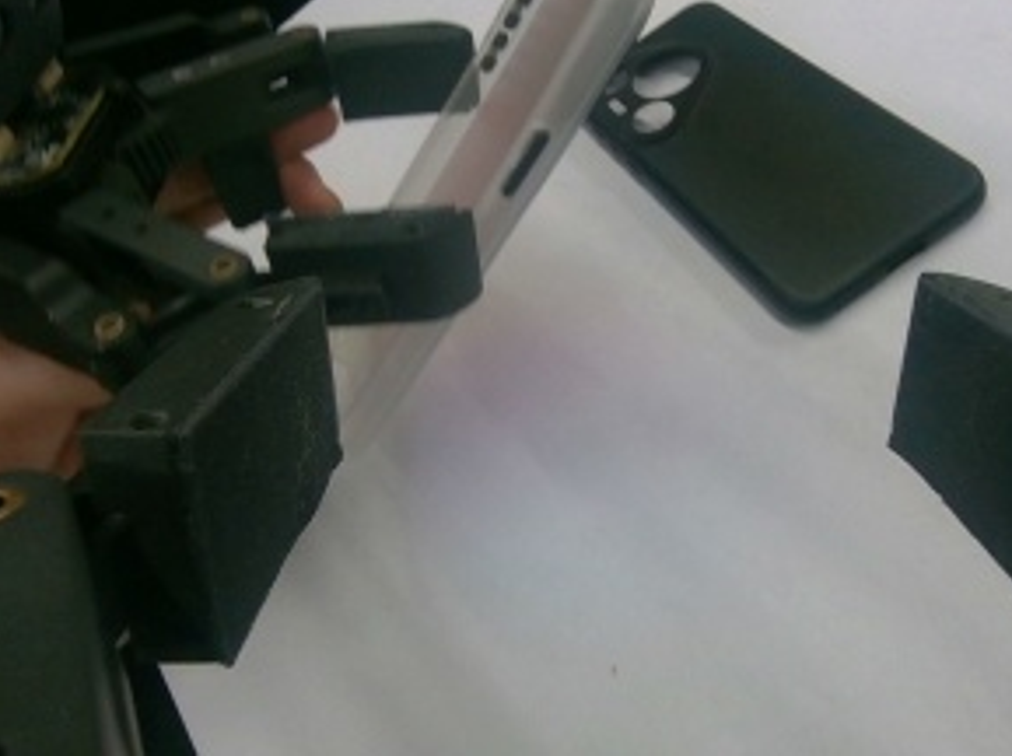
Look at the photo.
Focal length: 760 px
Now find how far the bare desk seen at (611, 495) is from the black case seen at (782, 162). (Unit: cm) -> 13.1
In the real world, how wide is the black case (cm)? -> 7.8
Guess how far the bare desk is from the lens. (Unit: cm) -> 23.5
